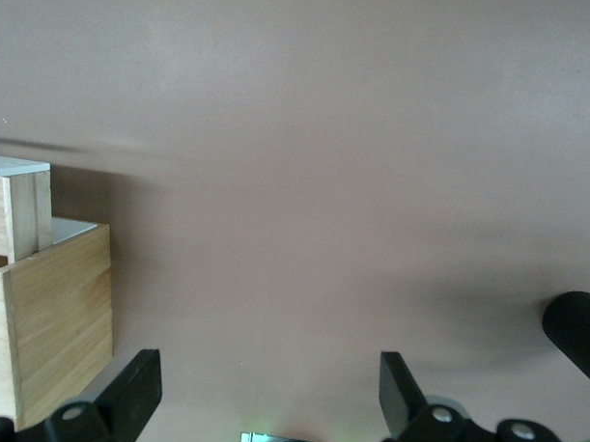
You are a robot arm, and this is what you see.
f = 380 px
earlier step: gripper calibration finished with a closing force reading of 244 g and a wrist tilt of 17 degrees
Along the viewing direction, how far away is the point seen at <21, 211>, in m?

0.429 m

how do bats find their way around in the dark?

many bats use echolocation, making high-pitched calls and listening for the echoes.

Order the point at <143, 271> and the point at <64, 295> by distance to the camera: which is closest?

the point at <64, 295>

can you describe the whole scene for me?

it's a mostly bare, pinkish-beige surface with a pale wooden boxy piece at the left edge. two black gripper fingers reach in from the bottom, and a rounded black object pokes in from the right. there's also a small bright bluish-green patch at the bottom edge.

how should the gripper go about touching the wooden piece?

come in slowly and grip it gently by its flat sides so the wood doesn't get scratched or knocked over.

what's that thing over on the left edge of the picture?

it's a boxy piece made of light-coloured wood, with a smaller section sitting above a bigger one.

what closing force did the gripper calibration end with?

244 g

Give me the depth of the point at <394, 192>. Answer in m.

0.544 m

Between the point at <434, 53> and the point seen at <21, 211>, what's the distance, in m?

0.544 m

